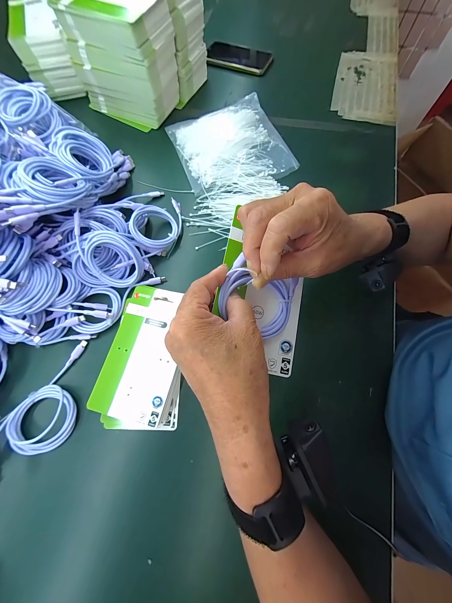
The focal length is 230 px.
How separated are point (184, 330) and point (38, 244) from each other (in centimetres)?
31.6

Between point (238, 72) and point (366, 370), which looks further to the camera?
point (238, 72)

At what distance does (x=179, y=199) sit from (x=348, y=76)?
0.485 m

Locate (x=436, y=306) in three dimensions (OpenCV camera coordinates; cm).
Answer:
(76.1, 1.9, 82.5)

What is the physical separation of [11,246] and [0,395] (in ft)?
0.717

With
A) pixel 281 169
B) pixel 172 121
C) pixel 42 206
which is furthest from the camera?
pixel 172 121

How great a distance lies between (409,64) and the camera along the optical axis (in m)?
1.006

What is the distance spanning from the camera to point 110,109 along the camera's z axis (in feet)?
1.657

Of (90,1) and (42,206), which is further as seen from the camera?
(90,1)

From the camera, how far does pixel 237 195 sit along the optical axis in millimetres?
415

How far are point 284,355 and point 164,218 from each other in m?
0.317

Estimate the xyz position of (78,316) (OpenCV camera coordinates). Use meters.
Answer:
(-0.216, 0.022, 0.333)

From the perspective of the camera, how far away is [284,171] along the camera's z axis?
42.2 centimetres

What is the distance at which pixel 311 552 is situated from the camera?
6.85 inches

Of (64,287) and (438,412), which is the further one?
(64,287)

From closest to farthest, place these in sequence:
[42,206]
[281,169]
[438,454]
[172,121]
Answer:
1. [438,454]
2. [42,206]
3. [281,169]
4. [172,121]

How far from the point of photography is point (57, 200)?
0.304m

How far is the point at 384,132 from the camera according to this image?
17.75 inches

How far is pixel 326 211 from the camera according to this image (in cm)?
18.6

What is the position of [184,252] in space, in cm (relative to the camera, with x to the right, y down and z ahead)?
(-7.2, -8.5, 39.6)

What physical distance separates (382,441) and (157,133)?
0.671 metres

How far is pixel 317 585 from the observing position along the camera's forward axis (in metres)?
0.166

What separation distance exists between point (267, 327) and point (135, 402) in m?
0.199
